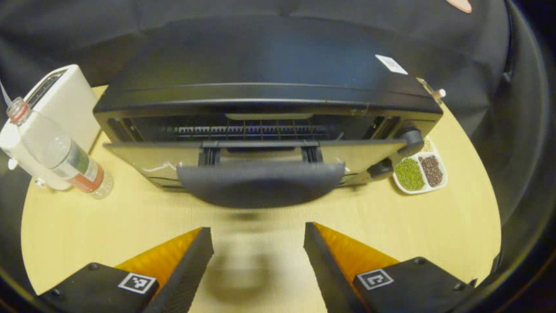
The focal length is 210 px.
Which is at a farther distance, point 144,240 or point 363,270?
point 144,240

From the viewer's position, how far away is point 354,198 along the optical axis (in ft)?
0.963

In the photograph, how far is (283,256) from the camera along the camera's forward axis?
0.237m

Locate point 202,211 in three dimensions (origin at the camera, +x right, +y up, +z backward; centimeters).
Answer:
(-9.8, -8.6, -25.6)

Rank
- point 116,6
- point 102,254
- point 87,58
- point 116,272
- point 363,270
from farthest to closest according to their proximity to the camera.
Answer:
point 87,58, point 116,6, point 102,254, point 363,270, point 116,272

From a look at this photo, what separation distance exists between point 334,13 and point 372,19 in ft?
0.380

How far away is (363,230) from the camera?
0.264 m

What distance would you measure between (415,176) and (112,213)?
0.515 meters

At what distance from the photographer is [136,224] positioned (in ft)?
0.744

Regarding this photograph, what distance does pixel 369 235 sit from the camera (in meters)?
0.260

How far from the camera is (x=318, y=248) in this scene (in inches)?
4.59

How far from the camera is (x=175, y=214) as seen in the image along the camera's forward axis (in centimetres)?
24.7

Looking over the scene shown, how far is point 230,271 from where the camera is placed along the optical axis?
217mm

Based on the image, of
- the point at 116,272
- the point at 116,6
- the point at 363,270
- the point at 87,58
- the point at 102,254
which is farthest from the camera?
the point at 87,58

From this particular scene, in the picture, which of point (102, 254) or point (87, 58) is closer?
point (102, 254)

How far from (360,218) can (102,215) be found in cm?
38.8

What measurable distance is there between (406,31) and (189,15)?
0.595 m

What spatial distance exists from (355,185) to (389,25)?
19.72 inches

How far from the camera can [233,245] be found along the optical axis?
9.31 inches

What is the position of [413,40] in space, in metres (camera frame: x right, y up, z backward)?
(0.439, 0.385, -0.444)

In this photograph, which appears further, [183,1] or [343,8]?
[343,8]

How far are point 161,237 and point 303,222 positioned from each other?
0.189 m

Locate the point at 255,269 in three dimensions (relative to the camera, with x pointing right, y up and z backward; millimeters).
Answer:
(-22, -161, -223)
